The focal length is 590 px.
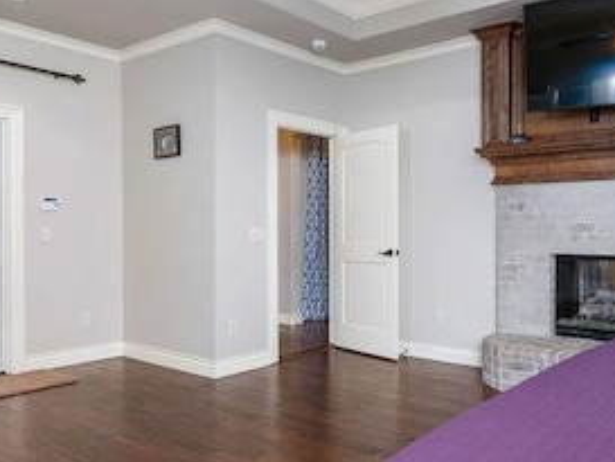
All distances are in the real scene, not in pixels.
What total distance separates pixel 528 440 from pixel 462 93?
161 inches

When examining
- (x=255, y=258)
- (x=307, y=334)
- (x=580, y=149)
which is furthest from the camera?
(x=307, y=334)

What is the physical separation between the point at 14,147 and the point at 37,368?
1.73 m

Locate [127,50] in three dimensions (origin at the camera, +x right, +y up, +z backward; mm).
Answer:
(-1522, 1553, -5280)

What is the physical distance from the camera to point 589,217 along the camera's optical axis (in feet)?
13.4

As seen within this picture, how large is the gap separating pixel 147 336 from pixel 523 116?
356cm

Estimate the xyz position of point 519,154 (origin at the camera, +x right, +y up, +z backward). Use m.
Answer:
(1.62, 0.58, -4.32)

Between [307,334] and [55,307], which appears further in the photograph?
[307,334]

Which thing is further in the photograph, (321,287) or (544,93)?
(321,287)

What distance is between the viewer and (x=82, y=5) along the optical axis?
429 cm

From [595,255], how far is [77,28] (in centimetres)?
429

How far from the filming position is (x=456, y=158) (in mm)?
4835

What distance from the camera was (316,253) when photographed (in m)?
7.18

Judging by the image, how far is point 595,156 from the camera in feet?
13.1

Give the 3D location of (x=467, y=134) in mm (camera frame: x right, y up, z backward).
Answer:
(1344, 797, -4764)

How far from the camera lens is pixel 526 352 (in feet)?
12.7

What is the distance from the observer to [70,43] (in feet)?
16.7

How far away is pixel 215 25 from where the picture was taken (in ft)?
14.7

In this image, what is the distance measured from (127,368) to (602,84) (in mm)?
4152

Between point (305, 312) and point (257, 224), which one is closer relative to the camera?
point (257, 224)

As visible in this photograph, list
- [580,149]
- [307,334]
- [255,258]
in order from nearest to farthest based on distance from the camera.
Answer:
[580,149], [255,258], [307,334]

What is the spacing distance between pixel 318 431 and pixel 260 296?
5.82ft

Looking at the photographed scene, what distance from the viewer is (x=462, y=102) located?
478 cm
